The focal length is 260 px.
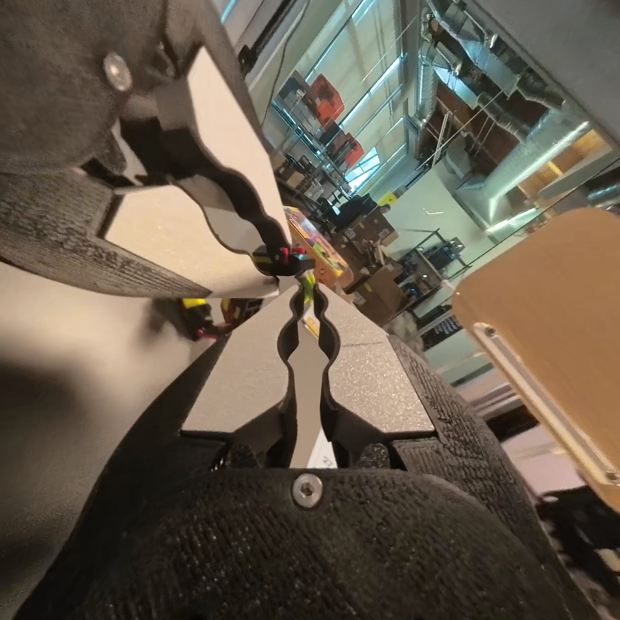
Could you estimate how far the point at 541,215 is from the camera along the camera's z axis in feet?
11.464

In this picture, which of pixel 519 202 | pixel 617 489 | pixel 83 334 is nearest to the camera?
pixel 83 334

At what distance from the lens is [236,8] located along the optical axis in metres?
2.445

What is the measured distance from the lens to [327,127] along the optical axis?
3.692 meters

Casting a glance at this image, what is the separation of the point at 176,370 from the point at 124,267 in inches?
4.39

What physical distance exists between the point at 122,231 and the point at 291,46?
3770 mm

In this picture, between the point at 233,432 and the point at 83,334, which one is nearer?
the point at 233,432

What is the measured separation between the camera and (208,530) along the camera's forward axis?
45mm

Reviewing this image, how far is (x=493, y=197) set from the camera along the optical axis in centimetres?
491.0

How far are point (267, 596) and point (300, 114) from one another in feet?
12.831

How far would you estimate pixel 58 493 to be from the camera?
99mm

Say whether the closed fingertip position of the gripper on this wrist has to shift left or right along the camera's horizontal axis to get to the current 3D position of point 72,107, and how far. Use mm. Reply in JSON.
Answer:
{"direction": "left", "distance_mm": 48}

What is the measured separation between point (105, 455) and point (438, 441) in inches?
5.38

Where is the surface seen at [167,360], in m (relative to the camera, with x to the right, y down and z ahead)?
(-0.090, 0.032, 0.165)

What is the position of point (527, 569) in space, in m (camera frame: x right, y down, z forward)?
(0.035, 0.041, 0.041)

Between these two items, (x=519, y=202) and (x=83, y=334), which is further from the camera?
(x=519, y=202)

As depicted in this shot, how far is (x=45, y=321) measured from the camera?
129 millimetres

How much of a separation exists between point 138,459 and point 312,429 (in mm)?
186

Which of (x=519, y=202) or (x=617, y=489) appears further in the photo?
(x=519, y=202)

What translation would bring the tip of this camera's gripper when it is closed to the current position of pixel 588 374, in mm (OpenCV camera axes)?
(341, 92, 165)

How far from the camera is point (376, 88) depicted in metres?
4.648

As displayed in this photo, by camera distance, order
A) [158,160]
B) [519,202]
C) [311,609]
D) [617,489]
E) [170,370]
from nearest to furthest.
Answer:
1. [311,609]
2. [158,160]
3. [170,370]
4. [617,489]
5. [519,202]

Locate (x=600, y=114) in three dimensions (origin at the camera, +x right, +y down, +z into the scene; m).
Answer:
(2.134, -1.433, 1.909)

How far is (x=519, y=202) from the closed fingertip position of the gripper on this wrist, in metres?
6.039

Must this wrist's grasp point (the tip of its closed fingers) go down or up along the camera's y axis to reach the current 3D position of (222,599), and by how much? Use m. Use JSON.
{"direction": "down", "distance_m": 0.056}

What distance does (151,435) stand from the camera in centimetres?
6.4

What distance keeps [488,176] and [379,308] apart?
3960mm
